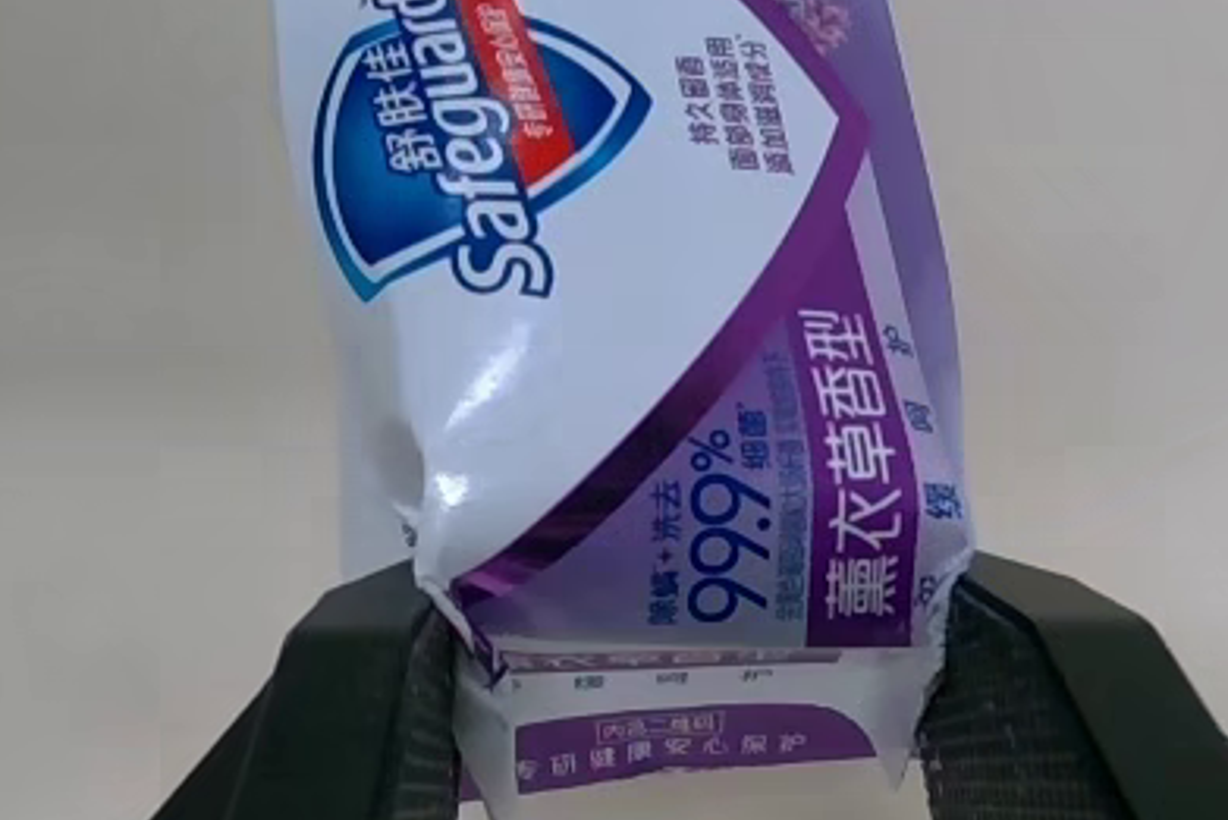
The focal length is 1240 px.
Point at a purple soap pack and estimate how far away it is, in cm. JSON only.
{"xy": [607, 164], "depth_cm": 9.3}
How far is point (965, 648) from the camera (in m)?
0.083
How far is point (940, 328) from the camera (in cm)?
9.0
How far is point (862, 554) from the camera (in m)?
0.083
